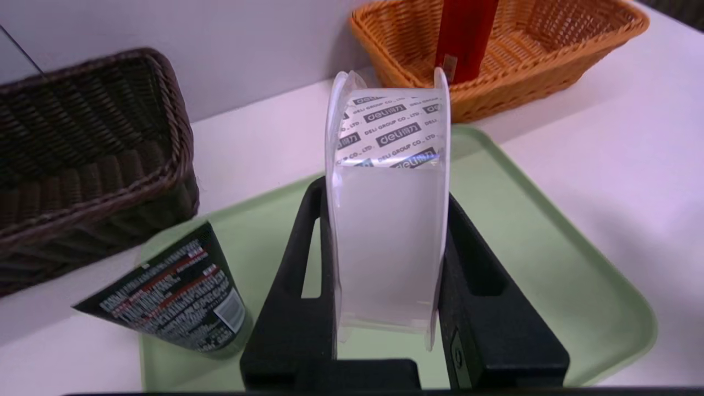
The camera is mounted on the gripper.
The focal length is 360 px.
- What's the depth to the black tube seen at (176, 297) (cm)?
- About 21.5 centimetres.
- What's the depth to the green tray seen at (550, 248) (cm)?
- About 31.8 centimetres.
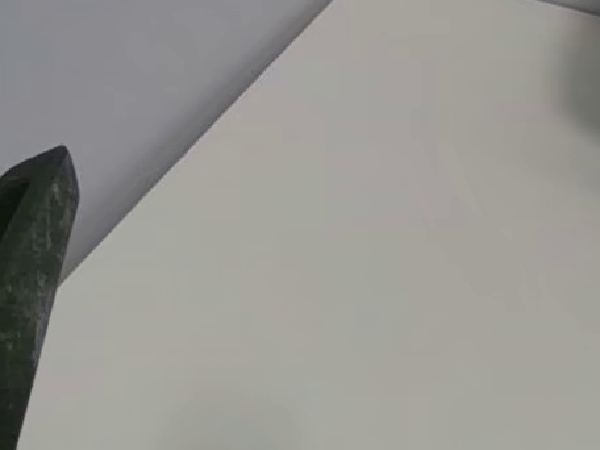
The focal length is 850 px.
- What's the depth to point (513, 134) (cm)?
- About 48.2 centimetres.
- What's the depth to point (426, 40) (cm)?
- About 55.9 centimetres.
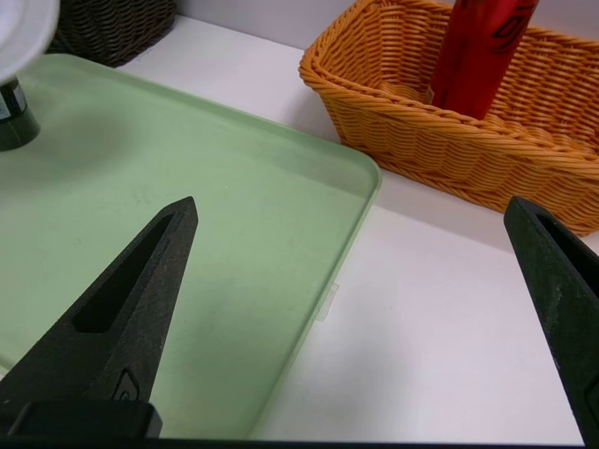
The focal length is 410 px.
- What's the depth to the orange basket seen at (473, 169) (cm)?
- About 30.0 centimetres.
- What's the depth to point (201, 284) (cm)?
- About 27.2 centimetres.
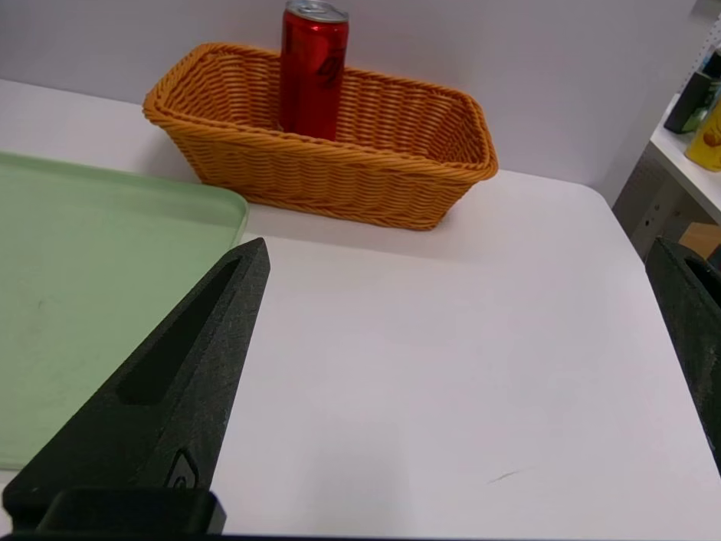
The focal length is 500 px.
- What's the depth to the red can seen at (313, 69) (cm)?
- About 43.0 centimetres.
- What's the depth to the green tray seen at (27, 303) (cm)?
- About 34.6 centimetres.
